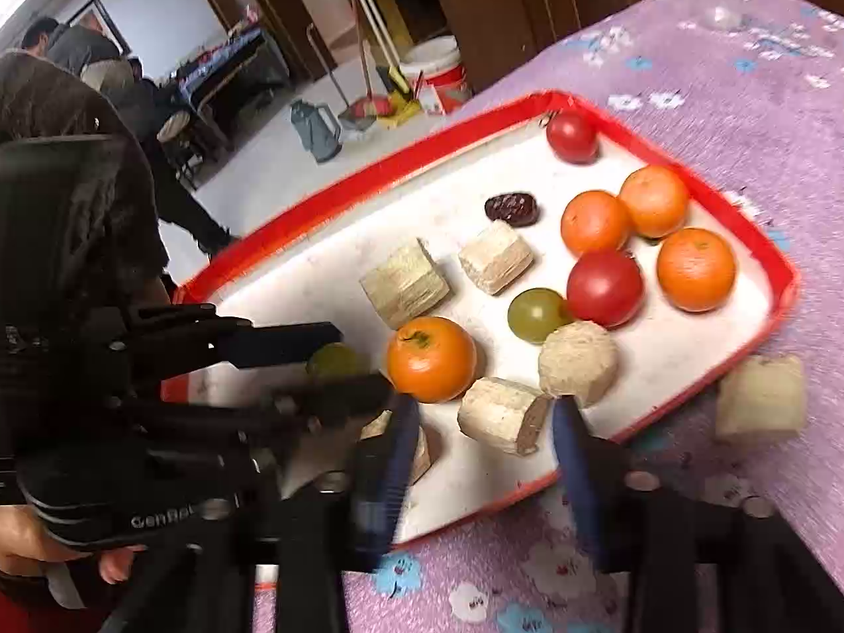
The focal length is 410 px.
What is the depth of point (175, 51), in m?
2.795
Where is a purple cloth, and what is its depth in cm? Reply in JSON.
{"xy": [492, 610], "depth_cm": 11.9}
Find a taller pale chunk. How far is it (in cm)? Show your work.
Pixel: (404, 288)
Edge pixels: (373, 306), (435, 264)
Span in the image = sqrt((435 - 373)**2 + (306 - 264)**2) = 75 px
Physical span ~ 3.3 cm
Distance = focal length * physical span / span in the image = 410 * 3.3 / 75 = 18.0 cm
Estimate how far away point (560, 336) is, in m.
0.149
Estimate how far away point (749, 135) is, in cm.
21.3
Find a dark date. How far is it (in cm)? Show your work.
Pixel: (514, 207)
Edge pixels: (484, 209), (538, 209)
Span in the image = 538 - 484 = 54 px
Physical span ~ 2.8 cm
Distance = focal length * physical span / span in the image = 410 * 2.8 / 54 = 21.3 cm
